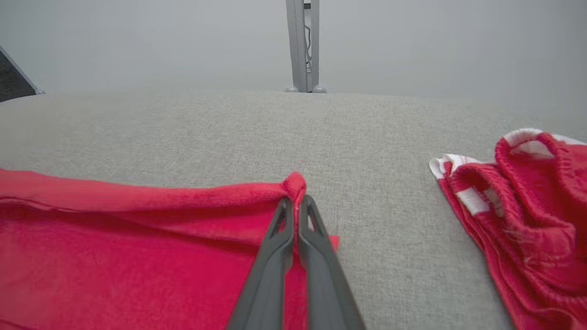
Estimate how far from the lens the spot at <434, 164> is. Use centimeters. 19cm
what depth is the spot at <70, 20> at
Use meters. 0.58m
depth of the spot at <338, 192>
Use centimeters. 18cm
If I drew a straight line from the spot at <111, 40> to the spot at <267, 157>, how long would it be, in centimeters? 72cm
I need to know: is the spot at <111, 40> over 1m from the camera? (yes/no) No
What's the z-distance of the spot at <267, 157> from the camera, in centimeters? 21cm
